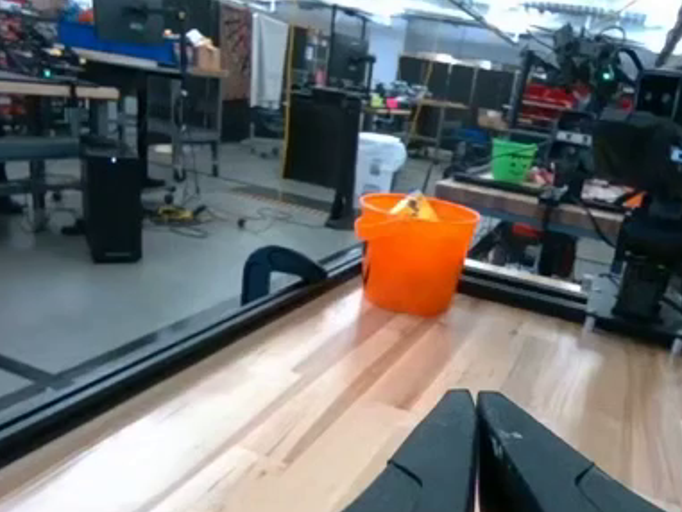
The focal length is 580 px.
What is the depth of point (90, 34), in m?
3.845
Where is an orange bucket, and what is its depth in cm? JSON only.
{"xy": [416, 249], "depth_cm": 64.8}
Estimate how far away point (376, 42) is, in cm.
486.8
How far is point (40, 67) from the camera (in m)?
3.421
